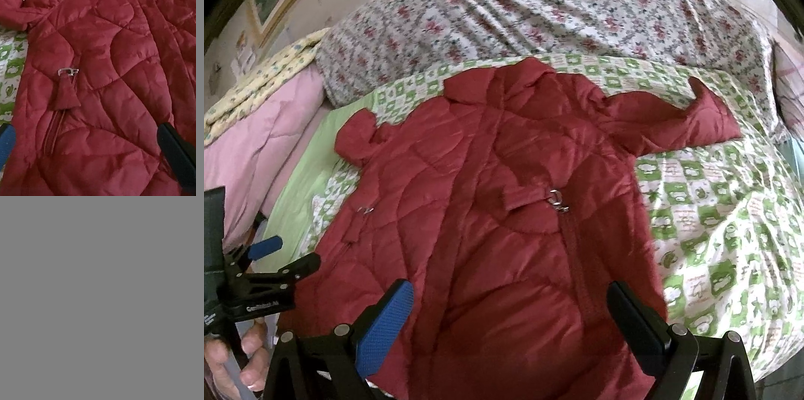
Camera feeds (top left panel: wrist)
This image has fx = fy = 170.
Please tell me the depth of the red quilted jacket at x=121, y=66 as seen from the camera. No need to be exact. 25 cm
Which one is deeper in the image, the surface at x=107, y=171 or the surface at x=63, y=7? the surface at x=63, y=7
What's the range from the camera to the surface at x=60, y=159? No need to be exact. 19 cm
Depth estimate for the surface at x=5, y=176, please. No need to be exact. 17 cm
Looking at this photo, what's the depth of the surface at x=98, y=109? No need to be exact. 23 cm
